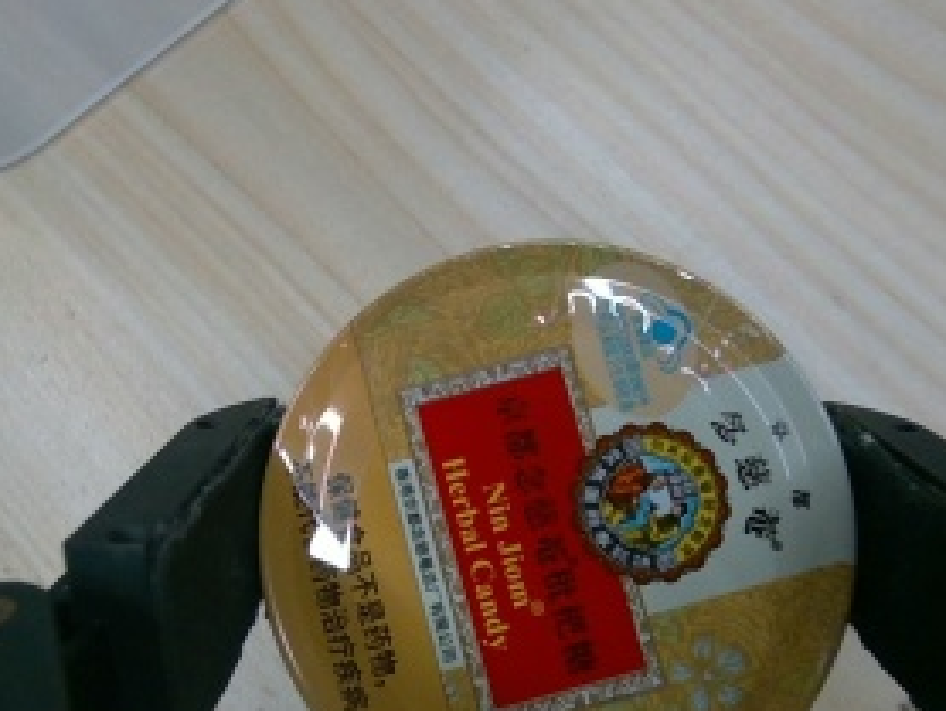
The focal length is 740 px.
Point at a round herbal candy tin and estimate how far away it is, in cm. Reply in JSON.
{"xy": [559, 511], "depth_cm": 7.9}
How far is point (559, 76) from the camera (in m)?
0.16
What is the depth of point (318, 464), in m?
0.08
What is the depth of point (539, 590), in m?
0.08
